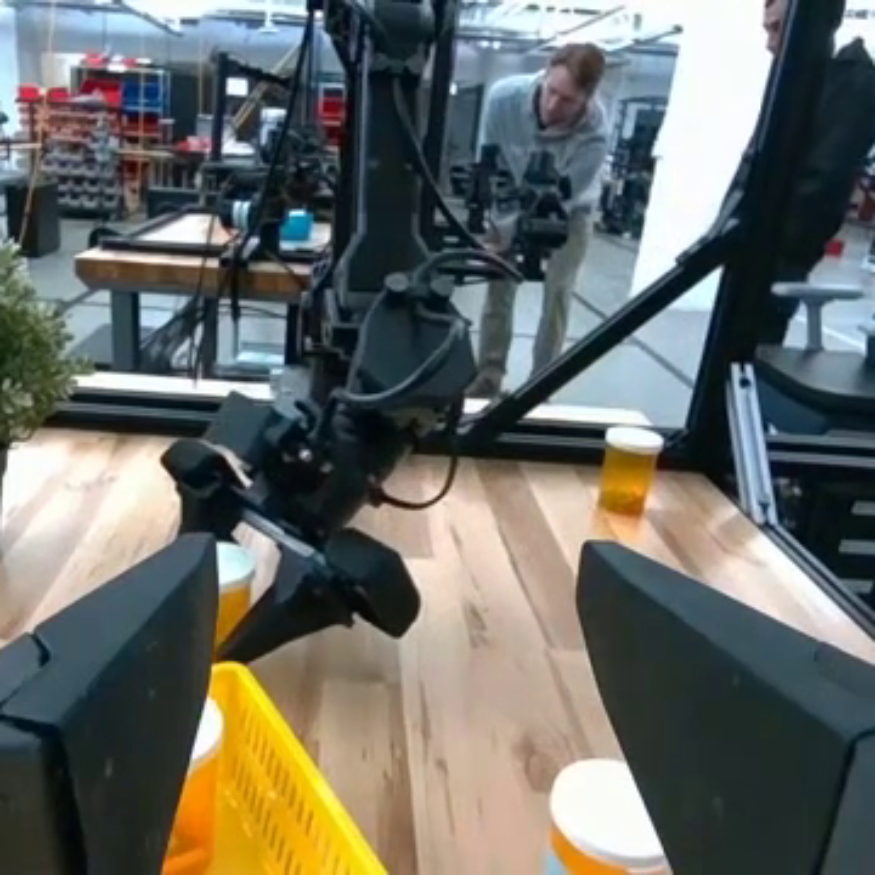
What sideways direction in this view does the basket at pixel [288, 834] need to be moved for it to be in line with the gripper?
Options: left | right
right
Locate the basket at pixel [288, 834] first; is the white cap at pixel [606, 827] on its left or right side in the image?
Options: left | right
right
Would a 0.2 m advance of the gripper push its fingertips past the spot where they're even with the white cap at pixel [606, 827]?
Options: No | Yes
Yes
